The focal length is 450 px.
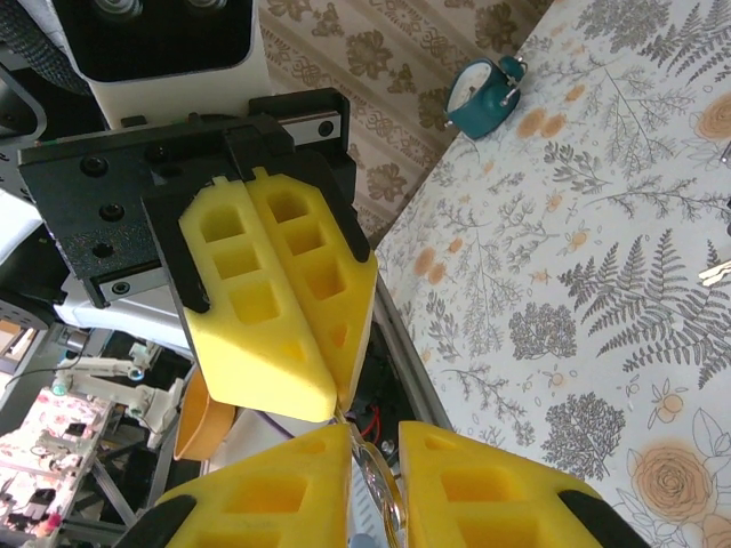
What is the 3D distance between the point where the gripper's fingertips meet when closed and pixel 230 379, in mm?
41

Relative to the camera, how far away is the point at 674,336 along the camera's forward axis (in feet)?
0.91

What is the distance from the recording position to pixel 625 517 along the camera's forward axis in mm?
255

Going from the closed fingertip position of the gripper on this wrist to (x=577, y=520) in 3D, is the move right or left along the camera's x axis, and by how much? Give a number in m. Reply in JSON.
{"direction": "right", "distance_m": 0.026}

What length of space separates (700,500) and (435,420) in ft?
0.74

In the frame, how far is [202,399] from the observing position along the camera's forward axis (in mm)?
1010

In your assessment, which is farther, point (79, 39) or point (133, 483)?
point (133, 483)

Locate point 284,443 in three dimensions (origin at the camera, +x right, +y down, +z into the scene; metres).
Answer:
(-0.015, 0.030, 0.079)

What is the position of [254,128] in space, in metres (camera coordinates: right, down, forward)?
(-0.034, -0.044, 0.134)

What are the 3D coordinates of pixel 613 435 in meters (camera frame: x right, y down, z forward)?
(0.156, 0.103, 0.281)

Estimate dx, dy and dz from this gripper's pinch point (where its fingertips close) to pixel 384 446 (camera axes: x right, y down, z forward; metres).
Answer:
(0.014, 0.137, 0.350)

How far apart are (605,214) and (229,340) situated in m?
0.35

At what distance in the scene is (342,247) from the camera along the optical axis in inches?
4.70

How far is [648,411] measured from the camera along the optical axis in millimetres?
270

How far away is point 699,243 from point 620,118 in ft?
0.53

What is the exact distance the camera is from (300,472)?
71 mm

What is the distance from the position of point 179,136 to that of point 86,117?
0.399 feet

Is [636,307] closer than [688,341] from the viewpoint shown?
No

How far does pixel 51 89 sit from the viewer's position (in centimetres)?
19.4

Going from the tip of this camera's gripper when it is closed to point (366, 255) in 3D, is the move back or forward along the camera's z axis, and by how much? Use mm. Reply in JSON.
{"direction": "forward", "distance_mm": 26}

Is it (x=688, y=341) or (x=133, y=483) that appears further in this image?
(x=133, y=483)

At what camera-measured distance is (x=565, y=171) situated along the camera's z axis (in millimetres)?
425

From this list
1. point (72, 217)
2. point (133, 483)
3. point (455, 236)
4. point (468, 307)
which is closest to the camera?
point (72, 217)

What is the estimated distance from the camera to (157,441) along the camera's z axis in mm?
1299

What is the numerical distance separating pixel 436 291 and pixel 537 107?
24.1 cm

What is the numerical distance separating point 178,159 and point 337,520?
107 millimetres

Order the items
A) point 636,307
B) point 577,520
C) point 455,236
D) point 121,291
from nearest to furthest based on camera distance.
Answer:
point 577,520 < point 121,291 < point 636,307 < point 455,236
